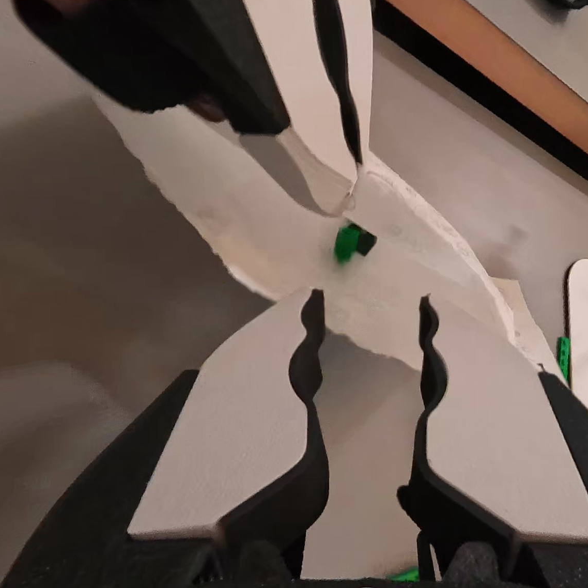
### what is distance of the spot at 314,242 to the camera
0.157 m

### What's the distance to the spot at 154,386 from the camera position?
0.204 m

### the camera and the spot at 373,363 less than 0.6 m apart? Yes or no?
yes

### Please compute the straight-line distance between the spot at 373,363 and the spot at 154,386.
0.116 m

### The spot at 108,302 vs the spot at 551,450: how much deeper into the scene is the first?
0.143 m

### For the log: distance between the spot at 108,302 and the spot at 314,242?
0.106 m

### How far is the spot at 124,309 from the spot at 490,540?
0.188 m

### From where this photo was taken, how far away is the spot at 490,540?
0.055 m

